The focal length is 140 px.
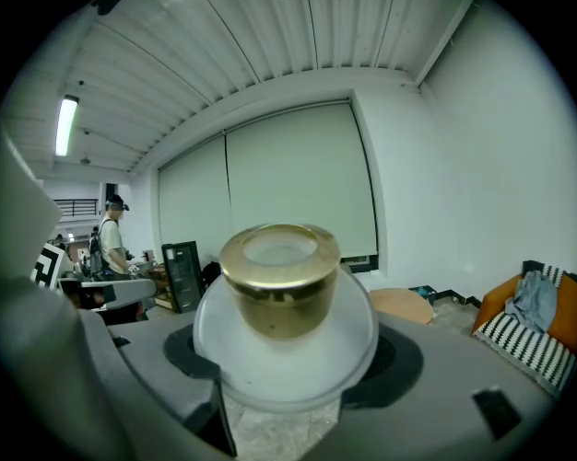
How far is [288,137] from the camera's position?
1565 millimetres

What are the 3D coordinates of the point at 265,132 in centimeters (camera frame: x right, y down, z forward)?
(-30.1, -130.9, 162.2)

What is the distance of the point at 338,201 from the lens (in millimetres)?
1497

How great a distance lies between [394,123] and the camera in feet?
3.626

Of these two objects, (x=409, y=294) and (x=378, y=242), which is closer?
(x=409, y=294)

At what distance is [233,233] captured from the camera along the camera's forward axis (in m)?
1.789

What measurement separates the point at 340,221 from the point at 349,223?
10.7 cm

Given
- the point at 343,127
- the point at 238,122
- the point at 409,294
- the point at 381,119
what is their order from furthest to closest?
the point at 238,122 > the point at 343,127 > the point at 381,119 > the point at 409,294

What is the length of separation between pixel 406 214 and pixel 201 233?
2.625 m

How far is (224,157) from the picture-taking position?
1.768m

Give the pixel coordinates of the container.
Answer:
[282,299]

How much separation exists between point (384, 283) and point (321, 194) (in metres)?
1.193

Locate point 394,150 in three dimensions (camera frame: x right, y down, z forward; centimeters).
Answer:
(110.1, -84.8, 113.8)

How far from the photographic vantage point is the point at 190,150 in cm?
189.7

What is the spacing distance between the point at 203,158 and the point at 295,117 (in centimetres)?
149.6

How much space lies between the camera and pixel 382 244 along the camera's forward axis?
1.340 metres

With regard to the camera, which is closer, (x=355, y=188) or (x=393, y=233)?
(x=393, y=233)

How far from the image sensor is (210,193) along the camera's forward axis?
184.2cm
